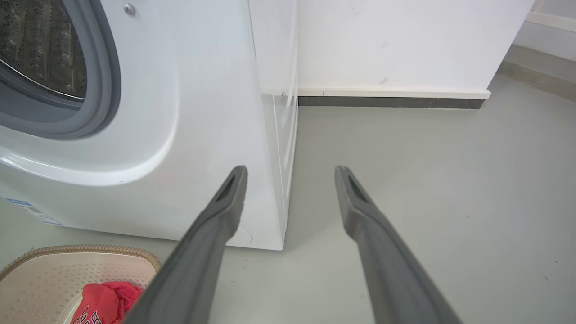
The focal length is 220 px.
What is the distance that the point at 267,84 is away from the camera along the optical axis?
0.227m

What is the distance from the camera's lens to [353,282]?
0.441 m

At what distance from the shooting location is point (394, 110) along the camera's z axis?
0.836 metres

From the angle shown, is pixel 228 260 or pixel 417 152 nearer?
pixel 228 260

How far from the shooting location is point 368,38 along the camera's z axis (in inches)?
27.61

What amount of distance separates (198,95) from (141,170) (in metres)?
0.181

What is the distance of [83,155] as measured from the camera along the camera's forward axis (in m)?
0.330

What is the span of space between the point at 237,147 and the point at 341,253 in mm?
365

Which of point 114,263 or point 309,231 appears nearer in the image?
point 114,263

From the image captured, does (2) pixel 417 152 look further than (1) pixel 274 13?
Yes

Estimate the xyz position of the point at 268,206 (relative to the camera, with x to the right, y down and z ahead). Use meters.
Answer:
(-0.027, 0.073, 0.342)

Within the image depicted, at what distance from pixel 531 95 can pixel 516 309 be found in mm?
926

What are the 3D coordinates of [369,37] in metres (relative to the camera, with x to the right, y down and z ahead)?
(0.264, -0.388, 0.699)

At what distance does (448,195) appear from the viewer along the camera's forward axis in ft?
1.862

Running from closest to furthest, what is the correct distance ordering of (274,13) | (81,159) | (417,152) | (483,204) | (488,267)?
(274,13) < (81,159) < (488,267) < (483,204) < (417,152)

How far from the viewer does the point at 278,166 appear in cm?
31.5

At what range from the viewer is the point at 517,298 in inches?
15.56

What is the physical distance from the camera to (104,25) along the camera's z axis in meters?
0.190

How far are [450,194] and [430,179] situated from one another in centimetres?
6.0

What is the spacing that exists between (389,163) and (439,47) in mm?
412

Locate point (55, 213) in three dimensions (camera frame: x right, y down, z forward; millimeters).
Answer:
(-508, 119, 466)

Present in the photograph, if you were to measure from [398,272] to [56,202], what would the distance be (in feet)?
1.990

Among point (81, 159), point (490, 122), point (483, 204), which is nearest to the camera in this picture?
point (81, 159)
